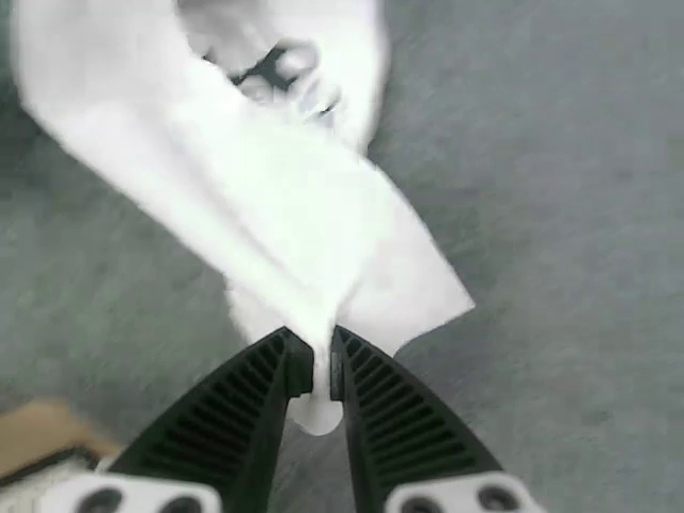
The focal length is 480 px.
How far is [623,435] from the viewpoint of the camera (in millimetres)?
356

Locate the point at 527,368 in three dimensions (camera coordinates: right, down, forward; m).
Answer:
(0.119, 0.076, 0.330)

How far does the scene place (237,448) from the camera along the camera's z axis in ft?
0.288

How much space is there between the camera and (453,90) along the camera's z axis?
0.308 m

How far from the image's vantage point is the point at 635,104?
0.357 meters

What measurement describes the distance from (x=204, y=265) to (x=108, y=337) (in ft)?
0.193

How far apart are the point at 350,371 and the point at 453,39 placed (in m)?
0.263

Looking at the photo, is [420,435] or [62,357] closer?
[420,435]

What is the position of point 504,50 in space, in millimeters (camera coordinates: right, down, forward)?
(101, -136, 320)

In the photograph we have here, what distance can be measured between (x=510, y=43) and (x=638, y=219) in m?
0.161

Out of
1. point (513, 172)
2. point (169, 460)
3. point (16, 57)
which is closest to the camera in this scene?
point (169, 460)

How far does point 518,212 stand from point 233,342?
0.665ft

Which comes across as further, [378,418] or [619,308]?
[619,308]

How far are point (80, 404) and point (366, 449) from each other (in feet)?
0.679

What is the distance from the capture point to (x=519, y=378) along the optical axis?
1.076ft

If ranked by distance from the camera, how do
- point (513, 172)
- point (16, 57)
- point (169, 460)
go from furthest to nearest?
point (513, 172)
point (16, 57)
point (169, 460)

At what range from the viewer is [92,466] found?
240 millimetres

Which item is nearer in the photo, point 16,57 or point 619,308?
point 16,57

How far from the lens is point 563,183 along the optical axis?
0.337m

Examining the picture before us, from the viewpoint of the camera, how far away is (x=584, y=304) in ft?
1.127

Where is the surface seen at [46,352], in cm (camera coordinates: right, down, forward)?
(-15.0, 4.7, 23.7)

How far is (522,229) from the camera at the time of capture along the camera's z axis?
32.6 cm

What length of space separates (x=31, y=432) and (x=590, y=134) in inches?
15.17
